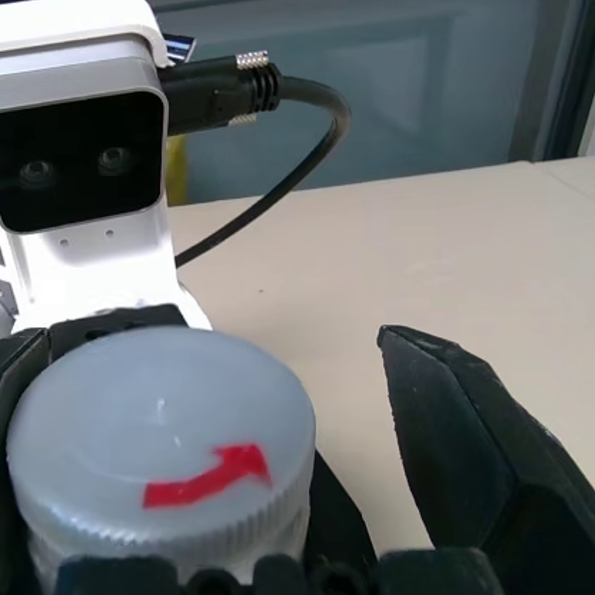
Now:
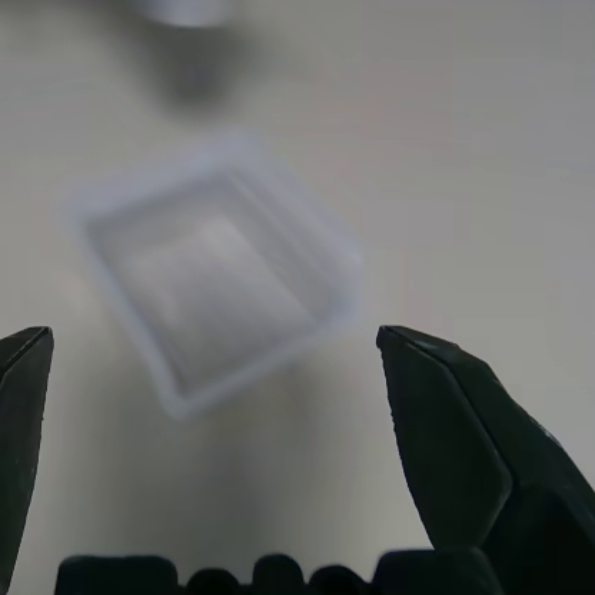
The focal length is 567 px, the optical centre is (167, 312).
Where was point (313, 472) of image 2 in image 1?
out of view
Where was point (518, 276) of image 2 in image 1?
out of view
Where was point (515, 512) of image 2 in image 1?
on the gripper
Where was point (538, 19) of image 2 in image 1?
out of view
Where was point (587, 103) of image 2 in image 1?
out of view
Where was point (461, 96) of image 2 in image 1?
out of view
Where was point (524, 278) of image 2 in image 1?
out of view
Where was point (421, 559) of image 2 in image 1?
on the gripper
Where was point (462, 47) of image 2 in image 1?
out of view
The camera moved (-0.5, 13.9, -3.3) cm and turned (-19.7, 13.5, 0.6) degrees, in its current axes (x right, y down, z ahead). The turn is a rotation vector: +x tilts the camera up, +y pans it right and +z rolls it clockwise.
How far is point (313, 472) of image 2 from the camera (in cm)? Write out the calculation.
In image 1: out of view, so can't triangulate
Depth by eye ≈ 21.6 cm
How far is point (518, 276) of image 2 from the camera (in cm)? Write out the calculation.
In image 1: out of view, so can't triangulate
Depth by eye ≈ 28.4 cm
